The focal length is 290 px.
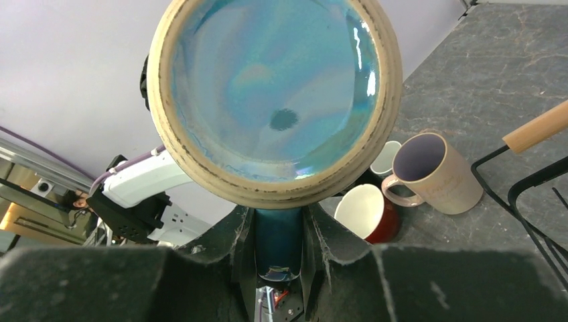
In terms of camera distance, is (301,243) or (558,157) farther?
(558,157)

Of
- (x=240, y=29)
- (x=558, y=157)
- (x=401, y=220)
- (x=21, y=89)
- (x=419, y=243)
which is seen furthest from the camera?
(x=21, y=89)

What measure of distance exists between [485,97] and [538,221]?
0.819ft

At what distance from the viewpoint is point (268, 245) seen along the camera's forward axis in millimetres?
112

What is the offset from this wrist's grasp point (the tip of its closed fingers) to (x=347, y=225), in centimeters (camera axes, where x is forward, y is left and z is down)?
(40.4, -12.6, 10.4)

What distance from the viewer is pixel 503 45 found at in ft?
1.801

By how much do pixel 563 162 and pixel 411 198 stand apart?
0.845 ft

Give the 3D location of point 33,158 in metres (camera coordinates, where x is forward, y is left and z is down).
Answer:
(0.707, 0.615, -0.008)

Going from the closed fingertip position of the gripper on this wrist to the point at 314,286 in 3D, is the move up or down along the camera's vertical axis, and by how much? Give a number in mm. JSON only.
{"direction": "down", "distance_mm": 19}

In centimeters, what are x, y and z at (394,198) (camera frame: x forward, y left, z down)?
(49.1, -19.0, 6.3)

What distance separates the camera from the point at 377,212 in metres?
0.534

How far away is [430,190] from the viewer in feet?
1.349

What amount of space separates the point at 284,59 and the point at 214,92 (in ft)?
0.075

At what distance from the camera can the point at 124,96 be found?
709 millimetres

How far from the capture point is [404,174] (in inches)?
17.61

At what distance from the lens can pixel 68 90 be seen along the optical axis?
68.0 cm

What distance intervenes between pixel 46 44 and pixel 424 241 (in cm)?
85.8

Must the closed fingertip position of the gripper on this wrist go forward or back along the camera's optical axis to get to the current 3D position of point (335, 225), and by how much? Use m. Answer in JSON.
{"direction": "back", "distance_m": 0.056}

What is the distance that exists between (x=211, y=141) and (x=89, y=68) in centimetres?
74.9

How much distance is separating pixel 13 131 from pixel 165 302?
919 mm

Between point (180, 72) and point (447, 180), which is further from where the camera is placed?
point (447, 180)

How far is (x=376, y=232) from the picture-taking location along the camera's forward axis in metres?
0.471

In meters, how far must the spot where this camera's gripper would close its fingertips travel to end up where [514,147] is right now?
0.222

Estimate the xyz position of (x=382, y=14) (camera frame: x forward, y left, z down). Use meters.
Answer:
(0.086, -0.030, -0.044)

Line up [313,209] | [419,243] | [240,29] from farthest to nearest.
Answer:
[419,243] > [313,209] > [240,29]

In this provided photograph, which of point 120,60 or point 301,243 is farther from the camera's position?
point 120,60

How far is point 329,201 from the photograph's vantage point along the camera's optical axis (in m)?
0.719
